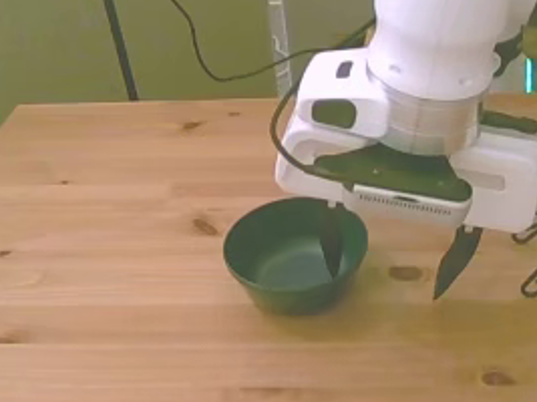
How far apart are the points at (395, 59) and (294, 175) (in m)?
0.137
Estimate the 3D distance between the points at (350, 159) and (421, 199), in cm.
6.2
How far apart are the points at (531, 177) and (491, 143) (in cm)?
4.0
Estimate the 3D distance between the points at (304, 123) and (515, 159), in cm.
15.1
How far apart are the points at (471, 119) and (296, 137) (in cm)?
12.6
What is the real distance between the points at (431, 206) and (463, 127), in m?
0.085
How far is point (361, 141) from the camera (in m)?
0.562
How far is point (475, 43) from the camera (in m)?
0.490
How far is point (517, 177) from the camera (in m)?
0.567
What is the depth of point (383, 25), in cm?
50.5
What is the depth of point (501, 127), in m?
0.562
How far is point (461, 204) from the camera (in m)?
0.588
